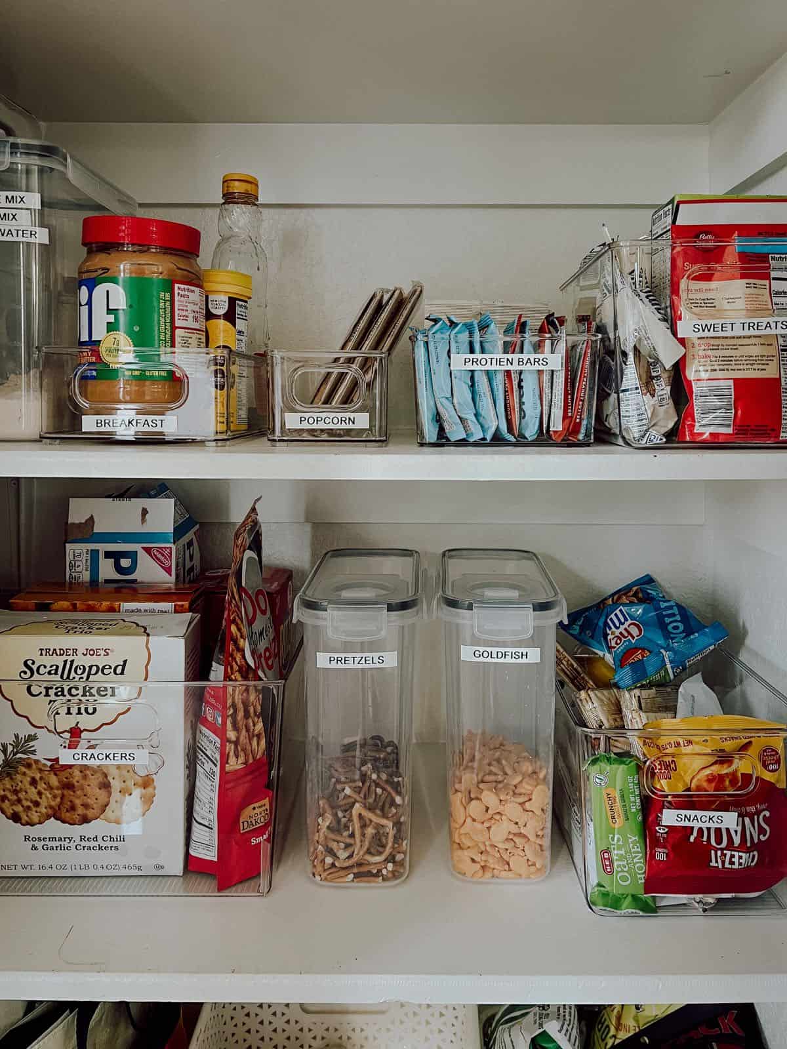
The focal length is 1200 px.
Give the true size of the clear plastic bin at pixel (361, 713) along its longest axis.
0.30 metres
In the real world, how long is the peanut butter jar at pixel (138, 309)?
0.16 metres
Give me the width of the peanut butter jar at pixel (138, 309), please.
0.11 metres
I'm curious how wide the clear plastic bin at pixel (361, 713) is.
0.09 metres
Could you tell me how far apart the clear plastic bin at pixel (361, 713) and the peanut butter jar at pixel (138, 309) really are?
0.41 metres
